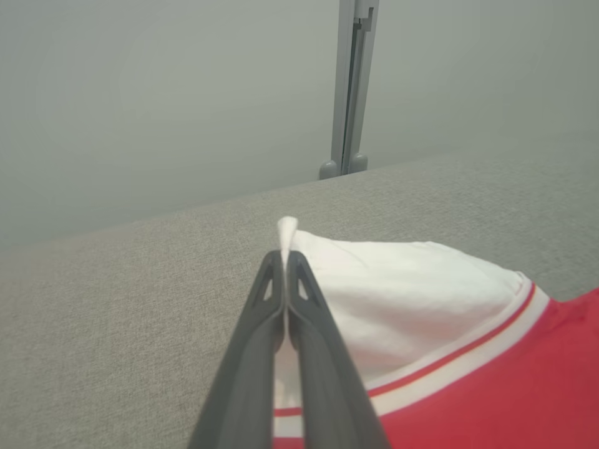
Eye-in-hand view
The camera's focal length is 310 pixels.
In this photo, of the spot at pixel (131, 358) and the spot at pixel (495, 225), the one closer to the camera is the spot at pixel (131, 358).
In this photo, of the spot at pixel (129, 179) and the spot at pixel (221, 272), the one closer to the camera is the spot at pixel (221, 272).
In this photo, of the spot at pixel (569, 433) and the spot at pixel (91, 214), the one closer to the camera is the spot at pixel (569, 433).
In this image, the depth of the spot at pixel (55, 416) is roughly 14.2 cm.
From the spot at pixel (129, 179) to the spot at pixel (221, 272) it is 38.1 cm.
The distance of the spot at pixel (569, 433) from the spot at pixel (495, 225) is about 16.5 cm.
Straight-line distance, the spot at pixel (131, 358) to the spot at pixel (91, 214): 43.9 cm.
